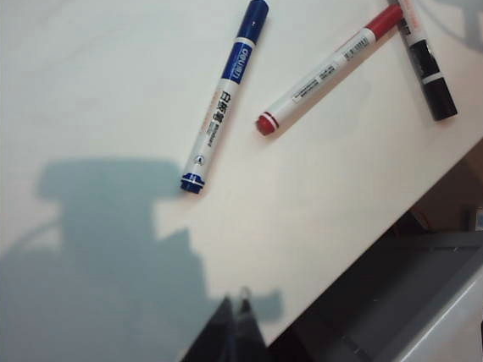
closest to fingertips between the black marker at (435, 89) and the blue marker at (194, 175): The blue marker.
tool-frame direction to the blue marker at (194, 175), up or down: Down.
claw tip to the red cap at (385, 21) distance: 0.265 metres.
